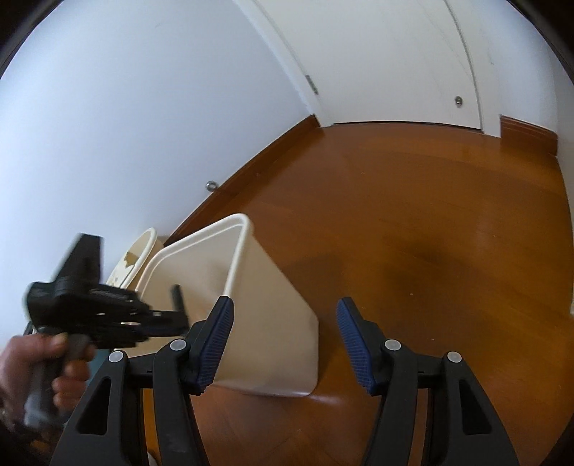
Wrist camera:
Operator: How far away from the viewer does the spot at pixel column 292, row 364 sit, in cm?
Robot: Estimated at 26.1 centimetres.
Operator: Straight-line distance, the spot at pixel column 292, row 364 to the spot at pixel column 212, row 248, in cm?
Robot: I get 19.7 centimetres.
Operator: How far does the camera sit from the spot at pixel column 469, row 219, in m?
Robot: Depth: 0.352 metres.
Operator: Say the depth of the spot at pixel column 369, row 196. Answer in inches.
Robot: It's roughly 21.7 inches from the lens.
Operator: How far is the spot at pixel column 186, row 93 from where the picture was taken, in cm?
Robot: Around 71.7 centimetres.
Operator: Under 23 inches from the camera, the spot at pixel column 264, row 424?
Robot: Yes
